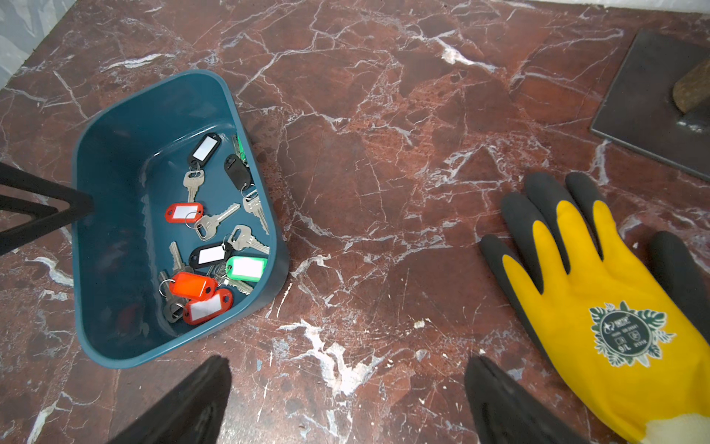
1. Suppose an object were set at the exact midpoint of the black-tagged key at 237,171 and the yellow glove. Would it show up right of the black-tagged key at 237,171 in the image? Answer in JSON.
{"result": "yes"}
2. Would the claim 'the yellow glove sits to the left of the red tag at 200,310 from the camera's view' be accurate? Answer in JSON.
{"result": "no"}
3. Judging sizes from this photo as if everything were the same distance away, would you overestimate or underestimate the size of the black-tagged key at 237,171 relative to the yellow glove? Answer in JSON.
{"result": "underestimate"}
